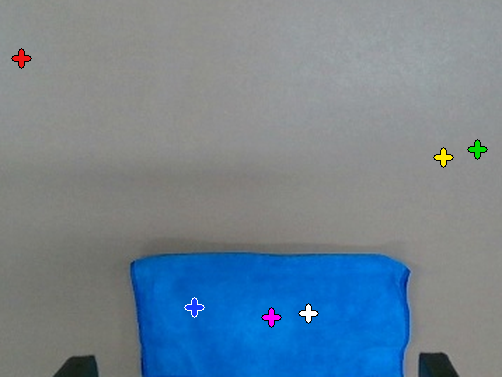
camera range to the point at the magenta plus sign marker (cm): 60.0
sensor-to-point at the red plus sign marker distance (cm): 58.0
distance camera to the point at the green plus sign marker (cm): 55.1
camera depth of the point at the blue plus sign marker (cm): 60.5
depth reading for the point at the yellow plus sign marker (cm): 55.6
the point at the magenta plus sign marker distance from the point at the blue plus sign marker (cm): 8.5
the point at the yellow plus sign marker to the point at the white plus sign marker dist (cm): 22.2
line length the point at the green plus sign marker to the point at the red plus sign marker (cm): 48.7
